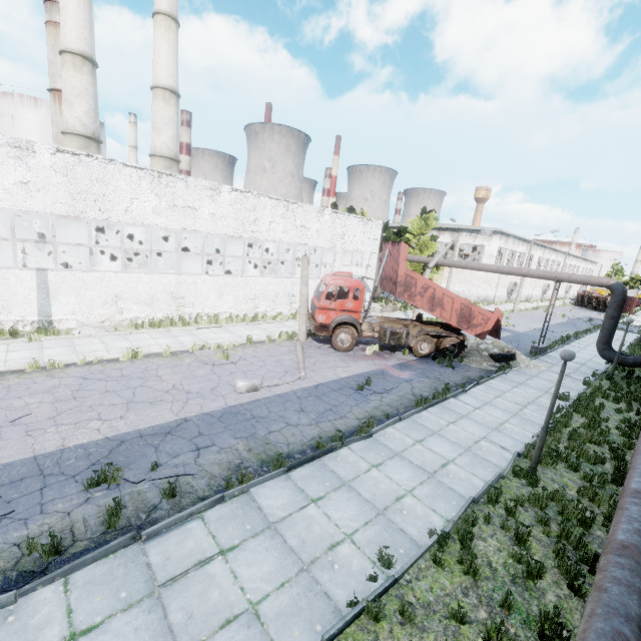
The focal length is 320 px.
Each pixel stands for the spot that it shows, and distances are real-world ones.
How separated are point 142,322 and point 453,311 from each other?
15997mm

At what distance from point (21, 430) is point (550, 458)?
13.7m

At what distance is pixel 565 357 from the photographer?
7.70m

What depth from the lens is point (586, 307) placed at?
58688 mm

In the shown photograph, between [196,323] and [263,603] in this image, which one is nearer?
[263,603]

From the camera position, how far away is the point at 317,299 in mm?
16172

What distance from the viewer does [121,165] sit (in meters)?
15.1

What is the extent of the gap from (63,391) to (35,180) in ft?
31.7

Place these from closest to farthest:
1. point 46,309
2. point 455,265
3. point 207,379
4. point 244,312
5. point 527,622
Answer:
point 527,622
point 207,379
point 46,309
point 244,312
point 455,265

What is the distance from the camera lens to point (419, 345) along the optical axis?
56.3ft

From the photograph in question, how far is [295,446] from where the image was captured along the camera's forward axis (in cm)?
846

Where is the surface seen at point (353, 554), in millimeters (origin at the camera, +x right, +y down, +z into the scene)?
(572, 4113, 5637)

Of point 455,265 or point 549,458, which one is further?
point 455,265

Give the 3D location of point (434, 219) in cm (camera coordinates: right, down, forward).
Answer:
(1114, -987, 3142)

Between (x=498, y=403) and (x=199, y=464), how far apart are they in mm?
11175

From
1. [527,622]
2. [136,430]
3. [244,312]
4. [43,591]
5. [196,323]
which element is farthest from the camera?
[244,312]

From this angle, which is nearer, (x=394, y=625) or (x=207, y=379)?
(x=394, y=625)

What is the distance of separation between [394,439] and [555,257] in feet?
228

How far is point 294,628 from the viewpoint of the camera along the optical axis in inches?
175

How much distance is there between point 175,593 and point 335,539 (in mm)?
2668

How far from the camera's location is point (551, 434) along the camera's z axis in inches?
413

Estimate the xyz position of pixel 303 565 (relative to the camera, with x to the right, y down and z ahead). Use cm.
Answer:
(-28, 408, 534)

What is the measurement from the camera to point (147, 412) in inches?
362
